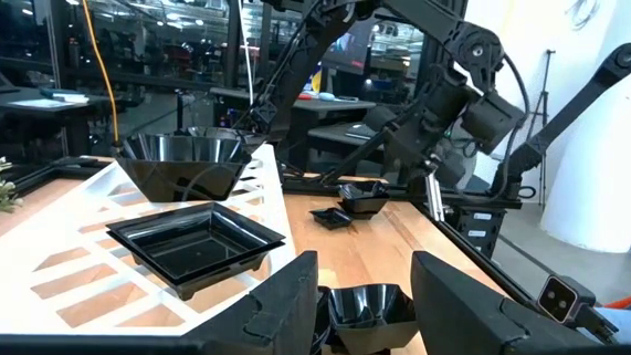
To line the gripper up with the loose plate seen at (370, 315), it should move 2 cm to the right and 16 cm down.
The fingertips would draw even with the loose plate after a forward move of 19 cm.
